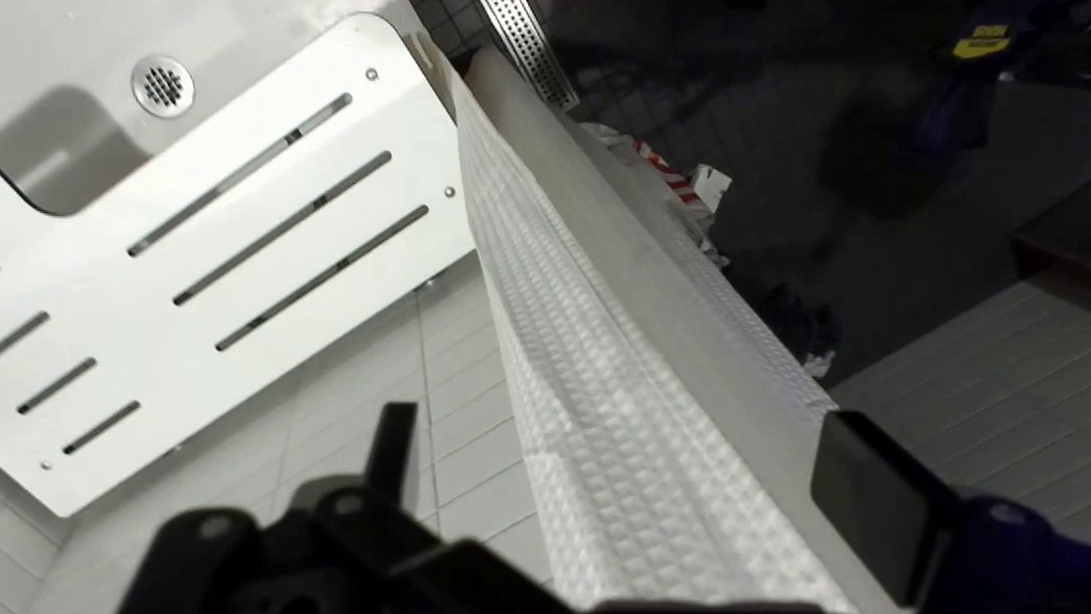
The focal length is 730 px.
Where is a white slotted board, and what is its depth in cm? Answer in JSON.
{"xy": [71, 276], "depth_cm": 103.8}
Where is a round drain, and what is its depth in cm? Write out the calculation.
Location: (163, 89)
Opposite edges: (132, 86), (194, 86)
Apparent size = 194 - 132 = 62 px
Actual size ≈ 11.4 cm
Distance from the camera = focal length × actual size / apparent size = 730 × 11.4 / 62 = 134.2 cm
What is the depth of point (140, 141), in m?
1.43
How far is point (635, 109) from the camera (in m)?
1.53
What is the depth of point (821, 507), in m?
0.16
